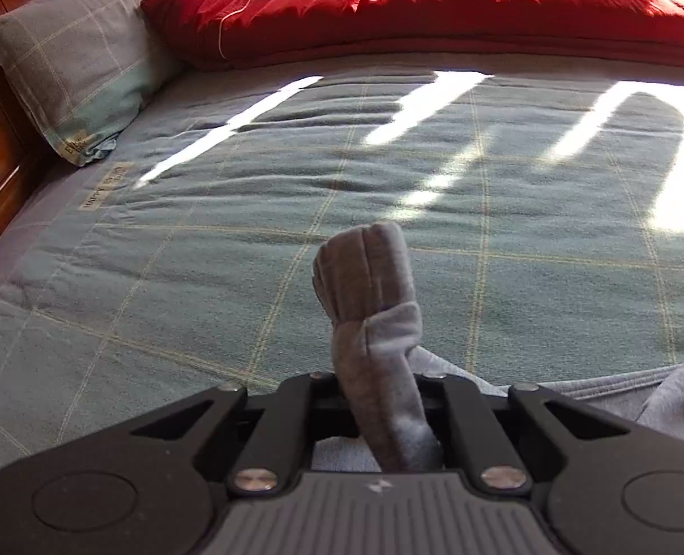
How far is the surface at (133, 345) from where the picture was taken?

0.347 m, roughly.

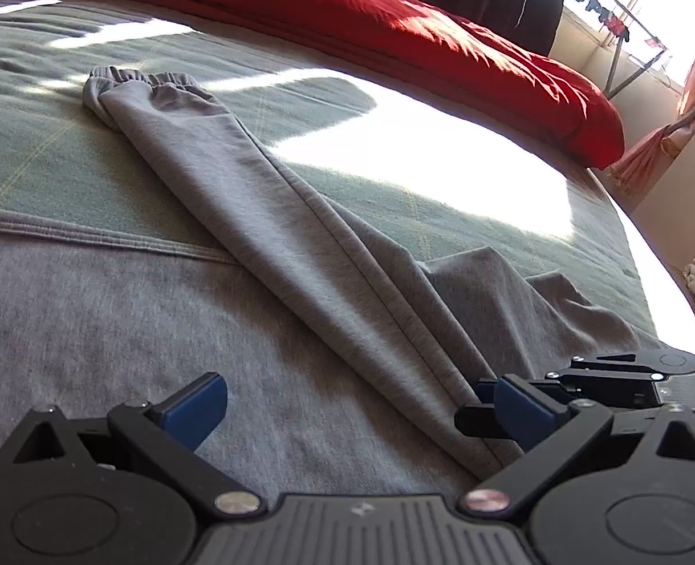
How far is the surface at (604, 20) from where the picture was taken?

1.902 m, roughly.

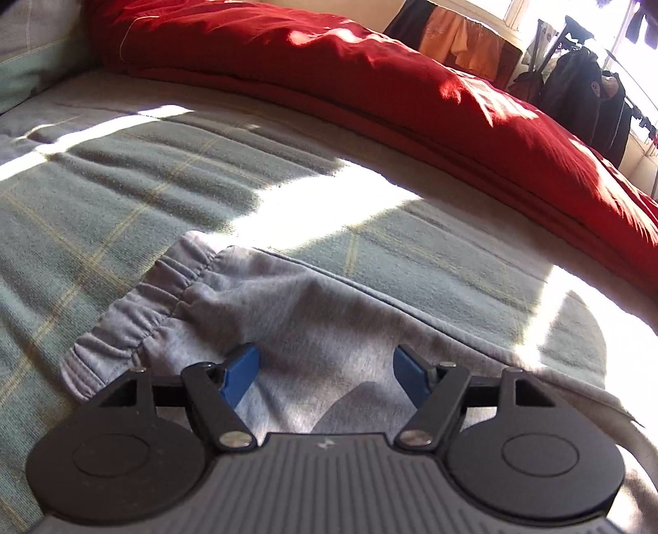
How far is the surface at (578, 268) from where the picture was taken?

0.348 m, roughly.

